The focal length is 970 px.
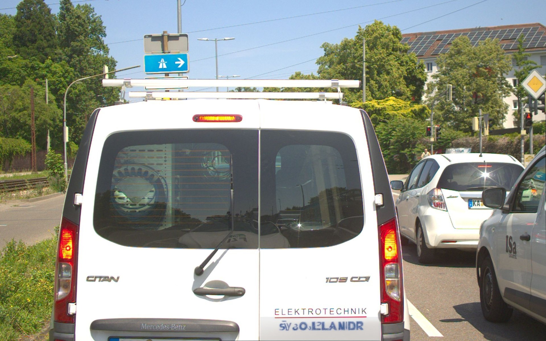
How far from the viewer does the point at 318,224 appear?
14.8ft

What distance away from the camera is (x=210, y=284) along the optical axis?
4420 millimetres

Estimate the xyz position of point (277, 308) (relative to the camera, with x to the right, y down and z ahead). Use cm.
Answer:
(3, 63, 440)

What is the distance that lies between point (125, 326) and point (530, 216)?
4419mm

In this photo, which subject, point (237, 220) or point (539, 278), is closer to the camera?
point (237, 220)

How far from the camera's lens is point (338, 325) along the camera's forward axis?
4422 millimetres

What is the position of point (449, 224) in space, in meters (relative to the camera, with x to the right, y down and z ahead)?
(2.34, 0.75, 12.79)

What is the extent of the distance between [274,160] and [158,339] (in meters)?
0.97

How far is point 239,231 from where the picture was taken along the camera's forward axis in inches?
172

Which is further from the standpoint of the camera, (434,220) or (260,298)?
(434,220)

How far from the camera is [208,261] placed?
4.45 metres

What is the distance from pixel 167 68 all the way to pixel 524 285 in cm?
1950

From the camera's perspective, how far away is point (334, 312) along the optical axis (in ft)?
14.6

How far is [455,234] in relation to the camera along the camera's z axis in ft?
41.9

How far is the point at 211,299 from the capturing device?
14.7 feet

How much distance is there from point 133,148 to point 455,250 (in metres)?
9.16

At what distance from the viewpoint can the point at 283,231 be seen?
4409 millimetres

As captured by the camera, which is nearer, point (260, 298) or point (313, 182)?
point (260, 298)

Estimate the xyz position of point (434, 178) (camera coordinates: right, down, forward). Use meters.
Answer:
(2.28, 0.17, 13.66)

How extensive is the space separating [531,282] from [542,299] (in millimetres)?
372

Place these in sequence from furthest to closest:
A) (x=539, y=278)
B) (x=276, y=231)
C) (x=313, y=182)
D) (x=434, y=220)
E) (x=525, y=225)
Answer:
(x=434, y=220) > (x=525, y=225) > (x=539, y=278) > (x=313, y=182) > (x=276, y=231)

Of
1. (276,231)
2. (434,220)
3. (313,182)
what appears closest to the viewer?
(276,231)

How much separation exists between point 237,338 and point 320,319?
383 mm
